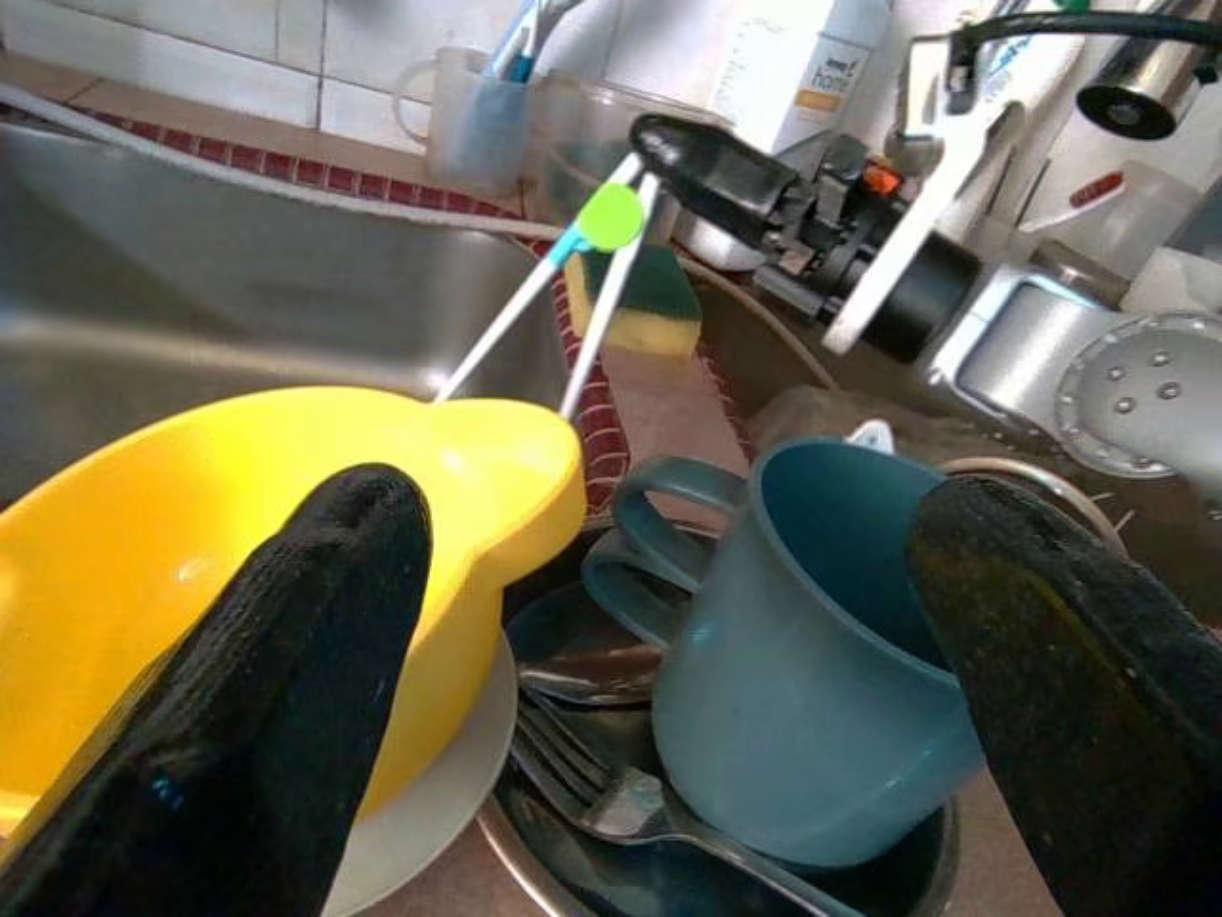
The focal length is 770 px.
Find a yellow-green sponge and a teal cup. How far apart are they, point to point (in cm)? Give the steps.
Yellow-green sponge: at (655, 319), depth ≈ 41.5 cm
Teal cup: at (812, 725), depth ≈ 17.0 cm
Offset in the image plane ≈ 13.5 cm
Depth offset = 41.5 - 17.0 = 24.5 cm
Total distance = √(offset in the image plane² + depth offset²) = √(13.5² + 24.5²) = 28.0 cm
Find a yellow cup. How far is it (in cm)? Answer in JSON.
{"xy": [121, 549], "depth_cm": 17.6}
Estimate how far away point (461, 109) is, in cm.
48.9
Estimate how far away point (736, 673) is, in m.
0.180
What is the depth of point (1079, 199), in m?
0.628
